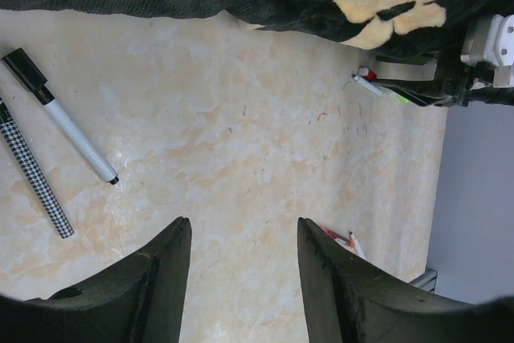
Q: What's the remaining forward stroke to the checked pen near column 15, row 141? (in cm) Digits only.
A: 7.5
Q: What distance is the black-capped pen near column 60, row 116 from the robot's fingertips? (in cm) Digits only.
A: 15.3
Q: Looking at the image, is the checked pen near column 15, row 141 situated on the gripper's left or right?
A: left
